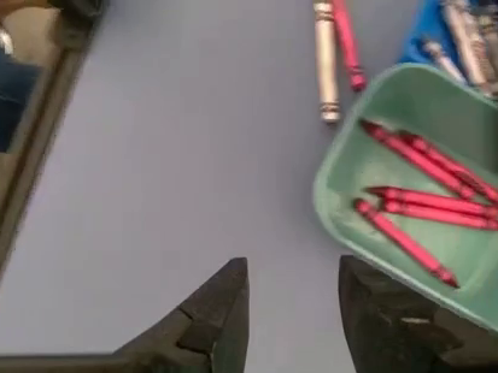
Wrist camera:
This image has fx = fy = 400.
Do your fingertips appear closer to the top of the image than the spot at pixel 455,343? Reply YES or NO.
YES.
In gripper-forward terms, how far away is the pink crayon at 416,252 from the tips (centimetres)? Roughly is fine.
Roughly 14 cm ahead of the tips.
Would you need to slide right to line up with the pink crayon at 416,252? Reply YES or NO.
YES
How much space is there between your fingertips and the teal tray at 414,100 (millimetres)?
It's 172 mm.
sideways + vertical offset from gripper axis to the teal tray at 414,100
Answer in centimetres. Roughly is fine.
Shift 8 cm right and 4 cm up.
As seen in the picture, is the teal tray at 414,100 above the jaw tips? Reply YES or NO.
YES.
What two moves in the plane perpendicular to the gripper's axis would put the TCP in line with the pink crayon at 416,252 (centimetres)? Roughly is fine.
It's 9 cm right and 6 cm down.
